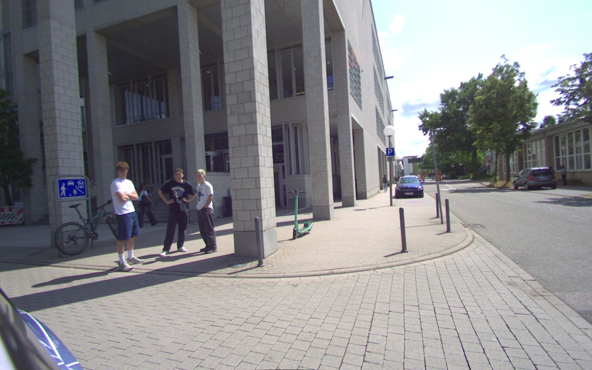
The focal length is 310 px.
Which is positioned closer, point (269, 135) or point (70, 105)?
point (269, 135)

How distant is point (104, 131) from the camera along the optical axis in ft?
48.7

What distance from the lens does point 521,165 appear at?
113 feet

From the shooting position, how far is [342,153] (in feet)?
52.5

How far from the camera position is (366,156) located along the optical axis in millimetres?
22353

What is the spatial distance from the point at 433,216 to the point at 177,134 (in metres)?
15.7

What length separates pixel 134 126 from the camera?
20885mm

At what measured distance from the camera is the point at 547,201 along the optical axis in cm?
1362

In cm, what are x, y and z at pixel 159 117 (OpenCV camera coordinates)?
(-895, -437, 2082)

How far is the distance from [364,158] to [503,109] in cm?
1504

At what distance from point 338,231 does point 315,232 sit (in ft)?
2.23

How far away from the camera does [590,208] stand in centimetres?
1067

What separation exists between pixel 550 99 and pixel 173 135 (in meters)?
21.4

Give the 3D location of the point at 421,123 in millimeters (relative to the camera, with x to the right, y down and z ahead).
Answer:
(25162, -11354, 59396)

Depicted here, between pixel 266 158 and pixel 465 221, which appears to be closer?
pixel 266 158

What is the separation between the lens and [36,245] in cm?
830

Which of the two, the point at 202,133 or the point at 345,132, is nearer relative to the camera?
the point at 202,133

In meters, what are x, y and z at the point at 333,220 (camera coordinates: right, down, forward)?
(1.41, 1.22, 10.44)

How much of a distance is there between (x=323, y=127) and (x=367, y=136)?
1360 cm

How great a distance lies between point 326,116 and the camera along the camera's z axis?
36.3 ft

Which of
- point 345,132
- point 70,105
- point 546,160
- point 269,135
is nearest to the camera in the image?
point 269,135

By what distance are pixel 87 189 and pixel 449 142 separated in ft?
192

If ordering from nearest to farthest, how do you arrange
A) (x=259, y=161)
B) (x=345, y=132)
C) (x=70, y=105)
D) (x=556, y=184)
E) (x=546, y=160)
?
(x=259, y=161)
(x=70, y=105)
(x=345, y=132)
(x=556, y=184)
(x=546, y=160)
